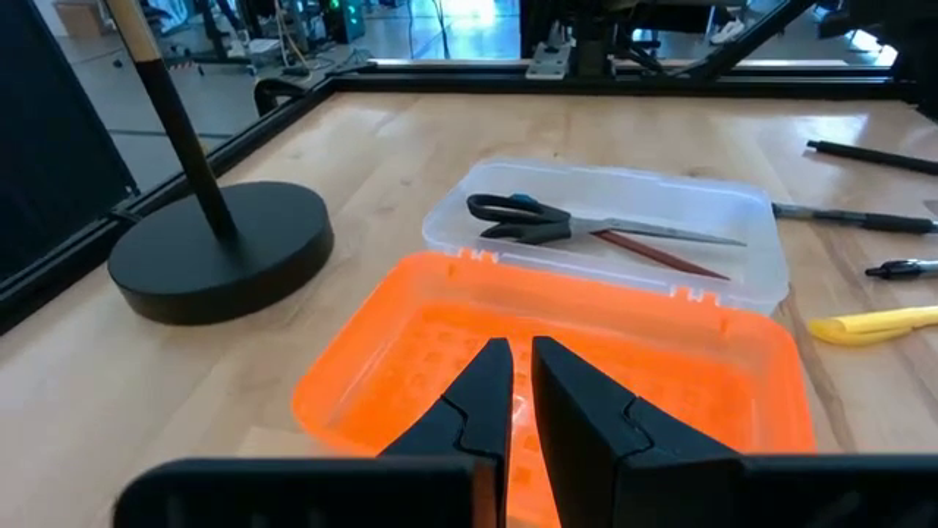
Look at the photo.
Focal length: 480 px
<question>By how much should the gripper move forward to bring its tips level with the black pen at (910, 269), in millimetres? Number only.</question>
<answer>195</answer>
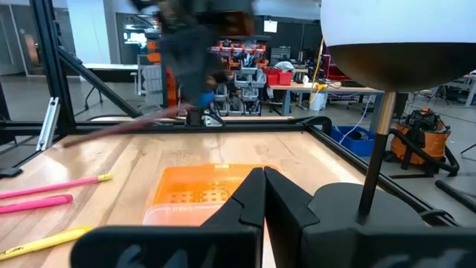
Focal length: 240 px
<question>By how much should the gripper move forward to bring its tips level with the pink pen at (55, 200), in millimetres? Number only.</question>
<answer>222</answer>
